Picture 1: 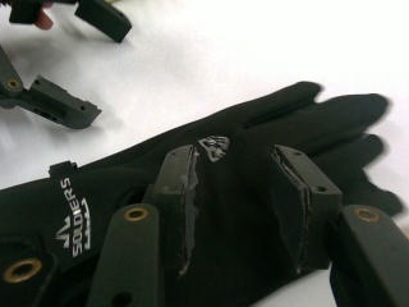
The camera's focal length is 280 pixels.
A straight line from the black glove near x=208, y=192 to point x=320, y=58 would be 5.8 inches long.
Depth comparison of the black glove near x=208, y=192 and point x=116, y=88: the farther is point x=116, y=88.
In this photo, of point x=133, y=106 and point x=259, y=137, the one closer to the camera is point x=259, y=137.
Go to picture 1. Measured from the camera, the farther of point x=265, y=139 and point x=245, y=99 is point x=245, y=99.
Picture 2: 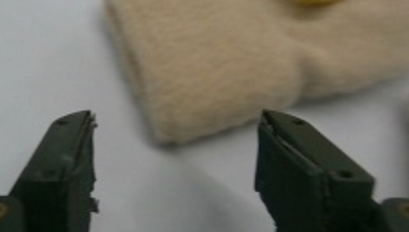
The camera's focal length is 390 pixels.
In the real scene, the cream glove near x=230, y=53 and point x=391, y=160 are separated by 2.7 inches, point to point.
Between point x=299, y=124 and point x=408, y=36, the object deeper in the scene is point x=408, y=36.
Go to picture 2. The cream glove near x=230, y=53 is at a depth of 5.4 inches.
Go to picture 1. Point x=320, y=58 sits 8.6 inches from the camera.
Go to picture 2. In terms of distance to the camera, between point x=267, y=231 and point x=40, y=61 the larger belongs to point x=40, y=61.
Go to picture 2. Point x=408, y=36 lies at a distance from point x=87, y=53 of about 4.6 inches.
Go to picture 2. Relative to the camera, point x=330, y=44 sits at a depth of 5.7 inches.
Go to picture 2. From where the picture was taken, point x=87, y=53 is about 6.1 inches away.
